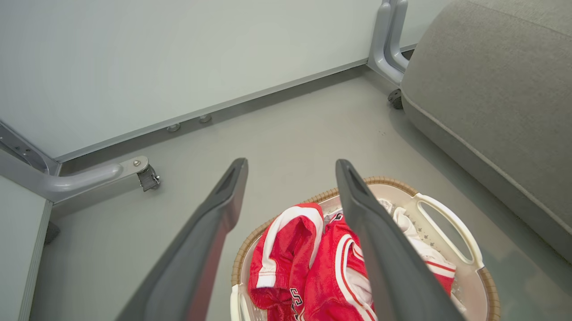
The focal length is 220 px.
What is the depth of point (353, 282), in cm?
31.0
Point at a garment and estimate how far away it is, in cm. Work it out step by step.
Location: (284, 253)
Edge pixels: (254, 252), (310, 266)
Size in the image = √((310 - 254)² + (266 - 252)²) = 58 px
True size ≈ 8.4 cm
Depth = focal length × true size / size in the image = 220 × 8.4 / 58 = 31.9 cm
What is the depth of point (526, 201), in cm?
37.2
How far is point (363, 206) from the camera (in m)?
0.089
